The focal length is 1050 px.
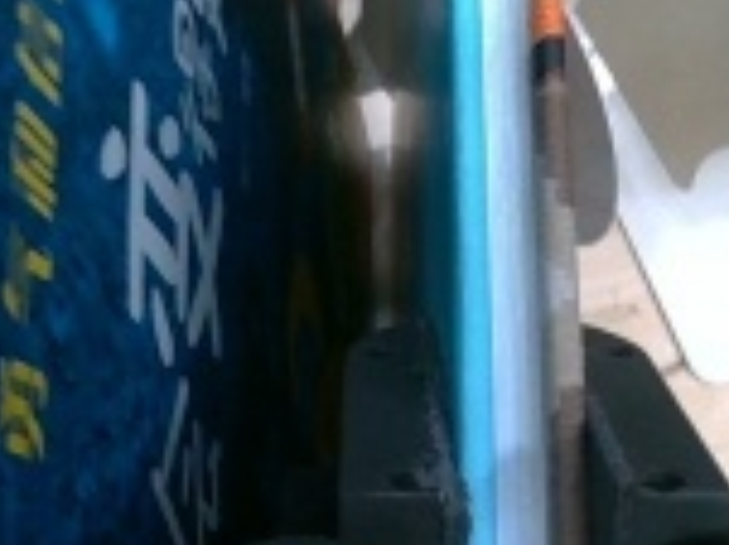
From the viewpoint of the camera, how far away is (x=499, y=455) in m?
0.082

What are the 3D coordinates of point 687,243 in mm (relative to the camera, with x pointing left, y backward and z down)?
(-114, -367, -10)

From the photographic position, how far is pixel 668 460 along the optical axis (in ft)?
0.265

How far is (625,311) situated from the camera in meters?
0.359

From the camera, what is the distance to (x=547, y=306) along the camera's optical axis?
0.281 ft

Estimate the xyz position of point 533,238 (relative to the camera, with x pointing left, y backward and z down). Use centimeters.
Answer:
(-1.4, -8.8, -0.3)

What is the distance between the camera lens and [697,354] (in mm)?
354

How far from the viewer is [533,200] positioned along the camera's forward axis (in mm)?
89

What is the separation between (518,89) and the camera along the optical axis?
0.092 meters

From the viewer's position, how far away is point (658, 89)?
1.122 feet

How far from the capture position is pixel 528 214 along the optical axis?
0.089 m
